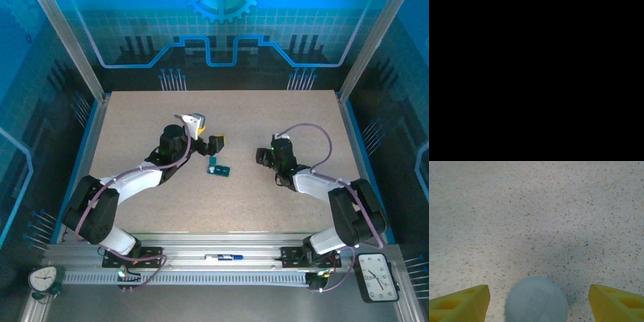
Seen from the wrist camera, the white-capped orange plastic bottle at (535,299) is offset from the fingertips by 0.2cm left.
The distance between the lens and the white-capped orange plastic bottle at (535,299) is 8.1cm.
